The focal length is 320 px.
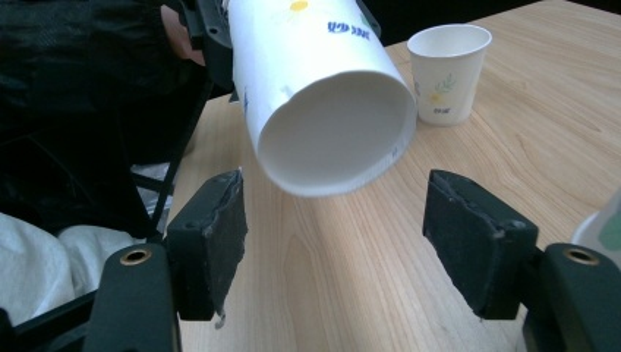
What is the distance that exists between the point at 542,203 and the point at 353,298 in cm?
16.1

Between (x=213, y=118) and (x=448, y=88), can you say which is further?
(x=213, y=118)

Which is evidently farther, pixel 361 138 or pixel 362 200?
pixel 362 200

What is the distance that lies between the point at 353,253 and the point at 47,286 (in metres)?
0.246

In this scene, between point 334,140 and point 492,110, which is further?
point 492,110

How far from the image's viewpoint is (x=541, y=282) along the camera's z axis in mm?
63

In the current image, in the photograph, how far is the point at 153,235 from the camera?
0.391 meters

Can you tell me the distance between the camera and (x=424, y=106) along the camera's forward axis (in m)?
0.329

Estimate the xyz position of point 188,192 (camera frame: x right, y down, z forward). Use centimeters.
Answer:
(-13.5, 1.8, 35.5)

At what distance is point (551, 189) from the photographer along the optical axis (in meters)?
0.246

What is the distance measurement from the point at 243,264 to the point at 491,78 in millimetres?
350

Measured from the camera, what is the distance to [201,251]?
0.068 m

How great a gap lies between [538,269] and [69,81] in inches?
14.03

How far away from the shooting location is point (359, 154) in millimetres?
111

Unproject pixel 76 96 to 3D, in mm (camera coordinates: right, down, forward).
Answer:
(-217, -75, 294)

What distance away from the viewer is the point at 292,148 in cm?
10.2

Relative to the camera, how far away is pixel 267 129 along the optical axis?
0.305 ft

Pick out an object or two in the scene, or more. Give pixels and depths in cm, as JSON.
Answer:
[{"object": "cup", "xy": [333, 135], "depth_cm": 10.3}]
